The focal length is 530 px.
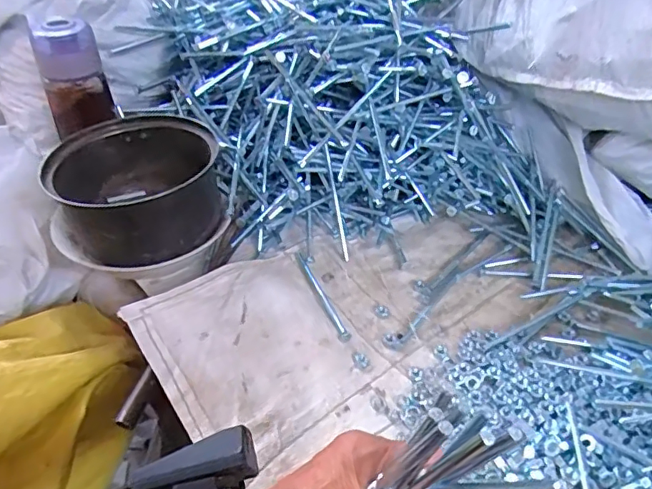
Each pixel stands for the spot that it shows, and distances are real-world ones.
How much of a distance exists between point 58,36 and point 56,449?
0.393 m

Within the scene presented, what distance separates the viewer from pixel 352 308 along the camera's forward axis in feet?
1.853

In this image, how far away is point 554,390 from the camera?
1.553 feet

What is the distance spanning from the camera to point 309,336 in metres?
0.508

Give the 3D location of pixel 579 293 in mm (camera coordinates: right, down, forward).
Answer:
(265, 51, 556)

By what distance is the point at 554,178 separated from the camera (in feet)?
2.068

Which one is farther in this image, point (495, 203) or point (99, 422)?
point (495, 203)

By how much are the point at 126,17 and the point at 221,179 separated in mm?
220

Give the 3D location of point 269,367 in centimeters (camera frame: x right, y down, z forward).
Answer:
(-5.1, 10.9, 47.4)

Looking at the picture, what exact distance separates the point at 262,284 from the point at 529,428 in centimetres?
28.1

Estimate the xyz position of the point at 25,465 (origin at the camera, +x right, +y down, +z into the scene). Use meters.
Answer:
(-0.251, 0.185, 0.443)

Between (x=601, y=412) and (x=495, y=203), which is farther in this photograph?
(x=495, y=203)

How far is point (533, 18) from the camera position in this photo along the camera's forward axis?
546 mm

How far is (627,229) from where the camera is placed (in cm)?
58.5

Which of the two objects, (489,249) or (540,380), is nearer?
(540,380)

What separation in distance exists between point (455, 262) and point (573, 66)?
236mm

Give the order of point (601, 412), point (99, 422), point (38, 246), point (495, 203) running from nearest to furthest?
point (601, 412) < point (99, 422) < point (38, 246) < point (495, 203)

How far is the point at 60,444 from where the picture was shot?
0.473 meters

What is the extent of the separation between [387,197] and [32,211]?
0.409m

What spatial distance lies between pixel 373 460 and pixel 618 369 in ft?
1.026

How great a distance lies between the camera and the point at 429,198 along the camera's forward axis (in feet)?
2.128

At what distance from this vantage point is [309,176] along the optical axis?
2.041 ft

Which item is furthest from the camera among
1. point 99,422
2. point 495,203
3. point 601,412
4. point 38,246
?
point 495,203
